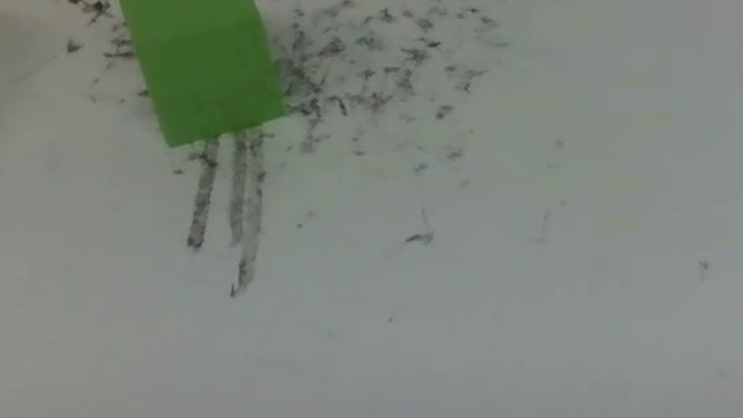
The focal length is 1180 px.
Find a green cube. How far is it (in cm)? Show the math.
Pixel: (191, 13)
Edges: (142, 70), (266, 33)
Size in the image = √((266 − 142)² + (70 − 33)²) = 129 px
True size ≈ 3.5 cm
Depth = focal length × true size / size in the image = 1180 × 3.5 / 129 = 32.0 cm
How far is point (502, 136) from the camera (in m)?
0.336
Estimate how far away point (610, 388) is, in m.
0.269
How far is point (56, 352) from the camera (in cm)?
28.5
